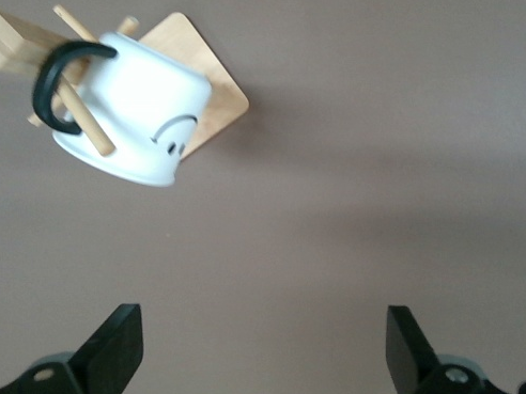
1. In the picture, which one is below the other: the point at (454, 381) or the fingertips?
The point at (454, 381).
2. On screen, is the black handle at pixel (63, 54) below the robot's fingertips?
No.
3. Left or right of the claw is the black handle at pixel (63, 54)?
Left.
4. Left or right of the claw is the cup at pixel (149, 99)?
Left.
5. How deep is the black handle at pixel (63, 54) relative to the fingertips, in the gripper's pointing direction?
9.9 centimetres.
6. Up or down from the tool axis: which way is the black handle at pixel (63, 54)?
Up.
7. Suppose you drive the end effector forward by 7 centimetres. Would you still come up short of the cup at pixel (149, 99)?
Yes.
